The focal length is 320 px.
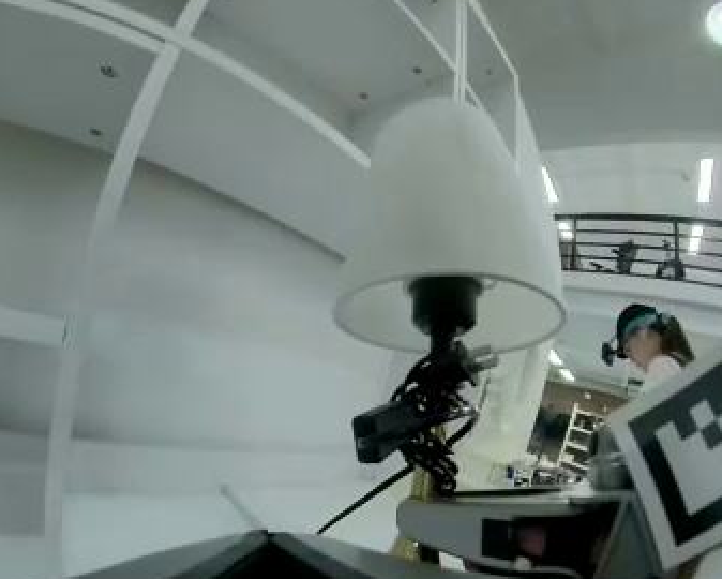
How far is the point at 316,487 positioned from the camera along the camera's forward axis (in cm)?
80.1

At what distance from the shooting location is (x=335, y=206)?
2.190 ft

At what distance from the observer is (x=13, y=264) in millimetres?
372

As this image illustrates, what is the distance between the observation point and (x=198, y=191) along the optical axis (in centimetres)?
64.6

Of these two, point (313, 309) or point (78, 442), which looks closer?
point (78, 442)

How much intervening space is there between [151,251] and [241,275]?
0.701 ft

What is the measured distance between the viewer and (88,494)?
1.297 ft

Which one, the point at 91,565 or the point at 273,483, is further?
the point at 273,483

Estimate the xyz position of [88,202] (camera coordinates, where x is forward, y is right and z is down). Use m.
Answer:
(0.477, -0.487, -0.194)

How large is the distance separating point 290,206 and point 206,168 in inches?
7.58

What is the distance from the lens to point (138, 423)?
1.714ft

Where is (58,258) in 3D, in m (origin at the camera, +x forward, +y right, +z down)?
(0.434, -0.532, -0.090)

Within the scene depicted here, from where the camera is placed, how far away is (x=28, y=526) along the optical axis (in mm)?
228

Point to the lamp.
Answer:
(444, 224)

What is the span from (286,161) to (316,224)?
0.238 meters

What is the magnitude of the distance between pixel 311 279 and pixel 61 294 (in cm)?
60.1

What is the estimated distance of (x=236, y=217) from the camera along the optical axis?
2.347 feet

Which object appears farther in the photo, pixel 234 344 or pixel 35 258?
pixel 234 344
